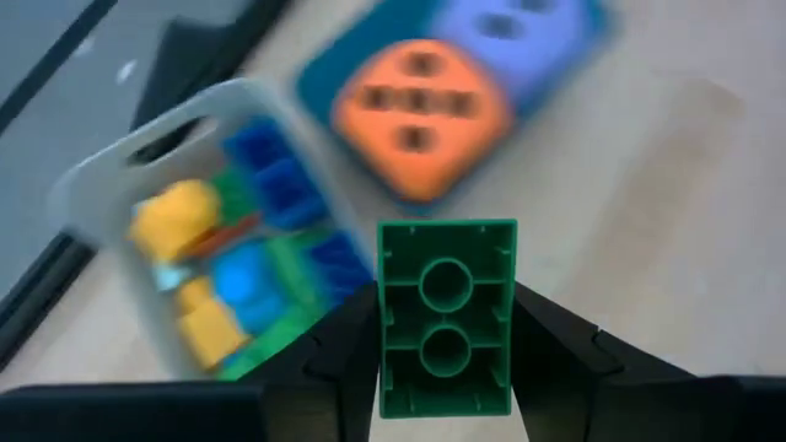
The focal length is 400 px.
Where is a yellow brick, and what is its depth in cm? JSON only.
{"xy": [211, 330], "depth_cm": 24.9}
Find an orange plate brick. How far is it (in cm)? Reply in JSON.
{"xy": [421, 112], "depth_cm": 22.4}
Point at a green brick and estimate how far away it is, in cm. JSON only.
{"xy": [446, 258], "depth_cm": 8.4}
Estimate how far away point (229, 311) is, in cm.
24.8
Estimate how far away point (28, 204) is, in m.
0.312
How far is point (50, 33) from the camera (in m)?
0.344
